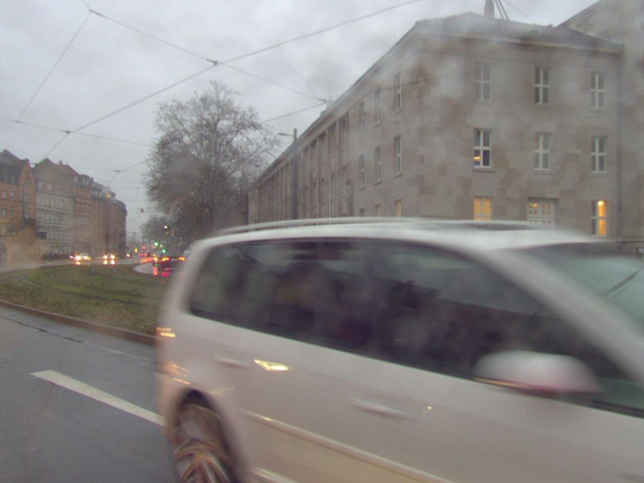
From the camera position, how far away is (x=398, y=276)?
2.63 m

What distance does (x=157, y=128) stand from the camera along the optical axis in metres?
50.2

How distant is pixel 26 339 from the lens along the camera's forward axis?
31.2 ft

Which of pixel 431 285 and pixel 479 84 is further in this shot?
pixel 431 285

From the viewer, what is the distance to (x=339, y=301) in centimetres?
373

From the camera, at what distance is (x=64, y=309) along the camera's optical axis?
13.5 metres

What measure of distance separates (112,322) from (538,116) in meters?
26.6

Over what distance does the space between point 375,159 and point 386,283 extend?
3371 centimetres

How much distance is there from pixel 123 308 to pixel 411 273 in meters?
12.9

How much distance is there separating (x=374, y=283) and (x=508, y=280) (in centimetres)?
78

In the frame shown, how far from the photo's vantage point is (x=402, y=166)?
1230 inches

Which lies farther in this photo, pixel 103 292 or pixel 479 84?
pixel 103 292

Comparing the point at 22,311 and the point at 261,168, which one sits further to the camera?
the point at 261,168

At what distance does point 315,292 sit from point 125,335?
6.96m

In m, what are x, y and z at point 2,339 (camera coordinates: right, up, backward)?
(-5.46, -1.64, -9.70)

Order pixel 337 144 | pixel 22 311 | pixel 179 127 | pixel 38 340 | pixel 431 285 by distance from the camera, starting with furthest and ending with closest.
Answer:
pixel 179 127 → pixel 337 144 → pixel 22 311 → pixel 38 340 → pixel 431 285

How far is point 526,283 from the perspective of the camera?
2314 millimetres

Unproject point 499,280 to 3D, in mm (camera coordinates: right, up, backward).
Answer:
(665, -143, -2146)

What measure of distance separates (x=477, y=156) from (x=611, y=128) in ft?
24.3

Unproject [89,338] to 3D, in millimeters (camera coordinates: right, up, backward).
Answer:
(-3891, -1577, -9499)

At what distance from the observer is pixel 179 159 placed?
180ft

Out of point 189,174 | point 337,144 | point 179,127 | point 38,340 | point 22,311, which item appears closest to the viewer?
point 38,340

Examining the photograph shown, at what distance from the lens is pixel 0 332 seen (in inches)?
414
